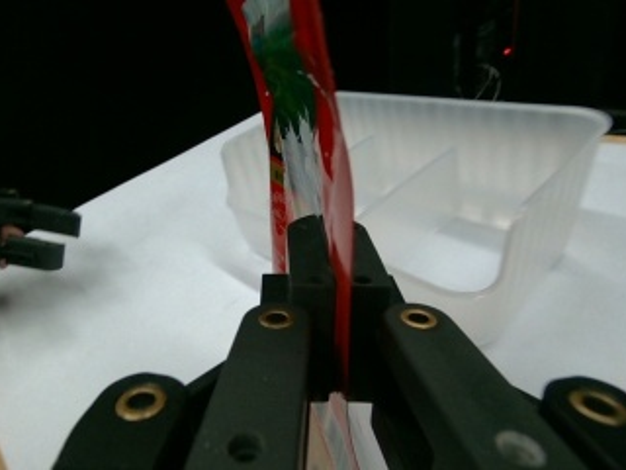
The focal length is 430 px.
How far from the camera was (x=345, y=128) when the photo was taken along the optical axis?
401mm

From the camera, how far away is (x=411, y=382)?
61 millimetres

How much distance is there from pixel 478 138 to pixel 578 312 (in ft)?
0.437

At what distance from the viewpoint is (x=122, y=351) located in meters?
0.301

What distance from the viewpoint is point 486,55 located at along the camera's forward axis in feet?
6.119

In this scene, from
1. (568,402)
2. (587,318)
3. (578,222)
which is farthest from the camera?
(578,222)

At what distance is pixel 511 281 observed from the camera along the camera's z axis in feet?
0.731

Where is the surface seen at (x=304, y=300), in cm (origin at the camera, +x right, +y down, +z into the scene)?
(-0.2, 1.2, 8.1)

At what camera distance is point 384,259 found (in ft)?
1.007

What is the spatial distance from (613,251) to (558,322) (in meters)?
0.079

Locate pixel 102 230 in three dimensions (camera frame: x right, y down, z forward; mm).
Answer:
(-235, -5, 458)

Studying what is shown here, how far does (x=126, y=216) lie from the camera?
47.7 centimetres

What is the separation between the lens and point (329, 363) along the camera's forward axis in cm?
8.3

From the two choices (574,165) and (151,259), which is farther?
(151,259)

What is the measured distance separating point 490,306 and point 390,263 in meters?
0.102

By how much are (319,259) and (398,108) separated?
0.289m

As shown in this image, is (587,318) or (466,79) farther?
(466,79)
